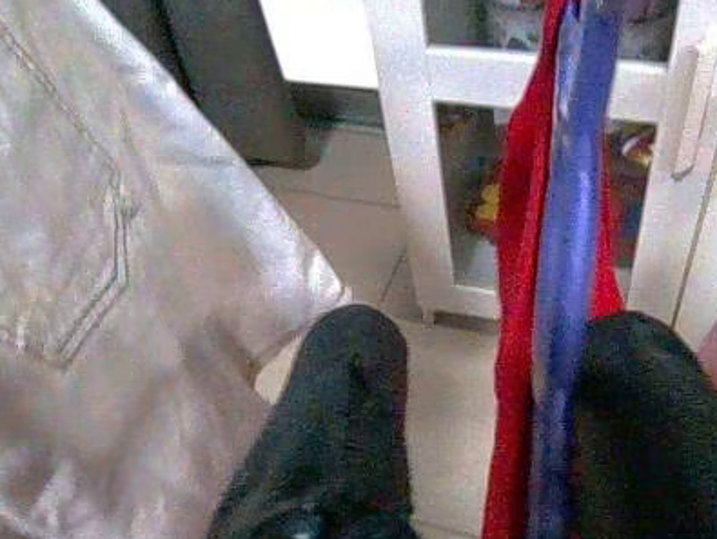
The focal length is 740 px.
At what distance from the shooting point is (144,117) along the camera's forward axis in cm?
45.4

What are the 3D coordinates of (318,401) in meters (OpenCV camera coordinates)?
(-0.004, 0.014, 0.078)

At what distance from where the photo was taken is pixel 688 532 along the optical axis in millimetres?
59

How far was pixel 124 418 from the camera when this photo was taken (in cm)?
39.3

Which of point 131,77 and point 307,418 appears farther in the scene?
point 131,77

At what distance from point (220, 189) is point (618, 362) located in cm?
44.0

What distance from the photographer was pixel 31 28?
0.383 metres

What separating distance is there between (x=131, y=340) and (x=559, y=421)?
0.359 meters

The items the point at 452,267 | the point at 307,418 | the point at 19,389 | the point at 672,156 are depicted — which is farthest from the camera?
the point at 452,267

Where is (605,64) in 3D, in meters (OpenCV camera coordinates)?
(0.029, -0.024, 0.083)

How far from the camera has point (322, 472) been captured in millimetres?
69

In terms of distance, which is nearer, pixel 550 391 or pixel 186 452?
pixel 550 391

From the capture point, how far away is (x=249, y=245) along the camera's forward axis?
519 mm

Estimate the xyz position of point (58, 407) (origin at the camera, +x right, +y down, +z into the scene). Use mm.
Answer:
(-138, 64, 354)

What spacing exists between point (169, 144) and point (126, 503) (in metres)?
0.213

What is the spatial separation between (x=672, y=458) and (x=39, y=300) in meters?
0.335

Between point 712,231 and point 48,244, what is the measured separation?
67.1 cm

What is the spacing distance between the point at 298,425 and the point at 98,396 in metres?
0.330

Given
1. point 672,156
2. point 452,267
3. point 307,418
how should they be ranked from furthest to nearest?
point 452,267, point 672,156, point 307,418

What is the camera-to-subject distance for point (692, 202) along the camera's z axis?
2.444 feet

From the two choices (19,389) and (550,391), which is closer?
(550,391)

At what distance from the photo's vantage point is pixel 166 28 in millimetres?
1185

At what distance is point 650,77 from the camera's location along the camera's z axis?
67.1 centimetres
